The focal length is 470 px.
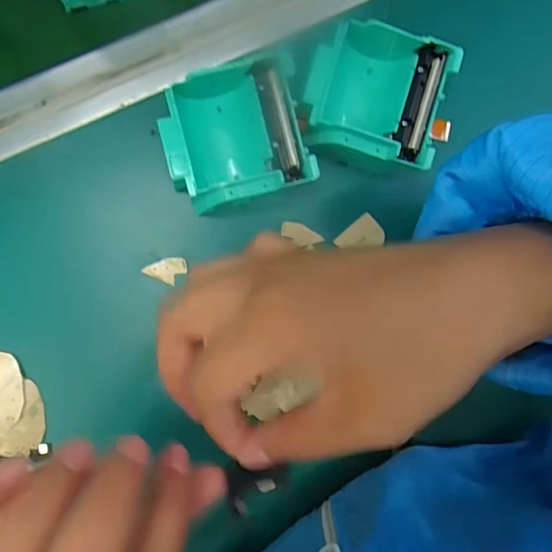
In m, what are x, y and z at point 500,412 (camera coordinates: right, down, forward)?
(0.147, 0.089, 0.306)

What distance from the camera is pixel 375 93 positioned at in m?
0.29

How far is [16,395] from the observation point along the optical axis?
0.905 feet

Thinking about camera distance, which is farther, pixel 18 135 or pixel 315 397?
pixel 18 135

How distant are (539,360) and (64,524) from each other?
16.0 centimetres

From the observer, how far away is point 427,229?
7.98 inches

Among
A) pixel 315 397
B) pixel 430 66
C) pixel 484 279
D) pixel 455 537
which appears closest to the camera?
pixel 484 279

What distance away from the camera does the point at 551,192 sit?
14.4cm

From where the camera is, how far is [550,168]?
0.15 meters

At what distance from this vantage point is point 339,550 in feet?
0.66

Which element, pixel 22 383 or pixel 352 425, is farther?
pixel 22 383

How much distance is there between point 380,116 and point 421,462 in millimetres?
204

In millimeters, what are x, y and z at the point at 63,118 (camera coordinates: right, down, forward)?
(-130, -96, 285)

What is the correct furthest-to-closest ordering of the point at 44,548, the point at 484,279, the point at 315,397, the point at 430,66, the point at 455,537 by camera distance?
the point at 430,66, the point at 455,537, the point at 315,397, the point at 484,279, the point at 44,548

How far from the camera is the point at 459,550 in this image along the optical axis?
184 mm

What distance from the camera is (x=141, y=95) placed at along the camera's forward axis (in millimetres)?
289

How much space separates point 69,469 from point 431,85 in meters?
0.26

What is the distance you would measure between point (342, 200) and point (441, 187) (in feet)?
0.38

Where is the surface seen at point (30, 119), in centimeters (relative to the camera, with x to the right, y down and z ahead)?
(-14.9, -9.5, 28.2)

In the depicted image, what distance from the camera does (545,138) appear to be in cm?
15.2

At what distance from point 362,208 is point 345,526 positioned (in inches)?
7.18

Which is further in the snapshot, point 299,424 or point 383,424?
point 299,424

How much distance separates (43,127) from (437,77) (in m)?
0.24
